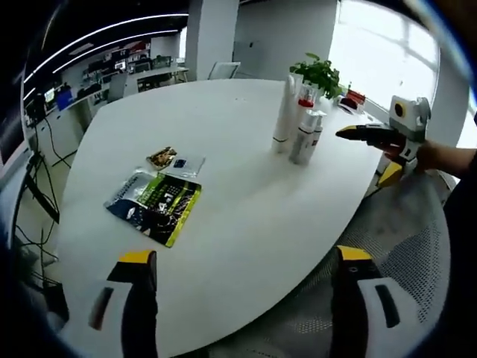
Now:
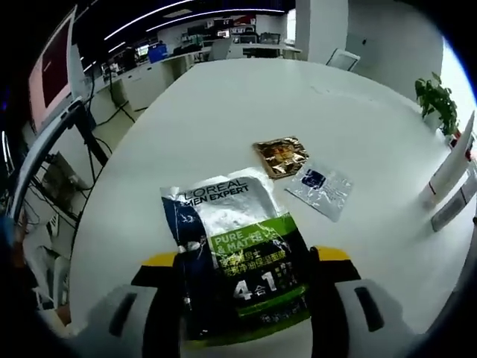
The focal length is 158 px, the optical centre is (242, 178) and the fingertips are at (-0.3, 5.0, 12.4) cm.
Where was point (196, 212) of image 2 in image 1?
[124, 199]
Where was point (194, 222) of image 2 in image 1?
[125, 202]
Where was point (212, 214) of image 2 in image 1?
[131, 195]
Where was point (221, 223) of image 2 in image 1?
[137, 195]
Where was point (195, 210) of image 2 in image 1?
[123, 198]
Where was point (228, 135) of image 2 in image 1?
[132, 157]
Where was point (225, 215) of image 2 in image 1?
[135, 192]
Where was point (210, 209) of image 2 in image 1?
[130, 194]
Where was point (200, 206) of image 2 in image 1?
[124, 196]
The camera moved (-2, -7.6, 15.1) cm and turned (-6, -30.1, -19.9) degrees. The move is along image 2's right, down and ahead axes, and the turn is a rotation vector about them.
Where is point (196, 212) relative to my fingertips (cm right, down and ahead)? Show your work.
Match in image 1: (124, 199)
Lens distortion: too large to triangulate
Depth by eye ~ 14.1 cm
Right of the camera ~ -4.3 cm
Down from the camera ~ 3.2 cm
Offset = (right, down, depth) - fingertips = (-4.3, 3.2, 14.1) - (-0.3, 5.0, 12.4) = (-4.0, -1.8, 1.7) cm
Between the fingers? no
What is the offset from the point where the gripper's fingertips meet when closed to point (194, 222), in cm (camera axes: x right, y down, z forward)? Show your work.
Match in image 1: (125, 202)
Lens distortion: too large to triangulate
Depth by eye ~ 13.4 cm
Right of the camera ~ -4.3 cm
Down from the camera ~ 4.0 cm
Offset = (right, down, depth) - fingertips = (-4.3, 4.0, 13.4) - (-0.3, 5.0, 12.4) = (-4.0, -1.0, 1.0) cm
Between the fingers? maybe
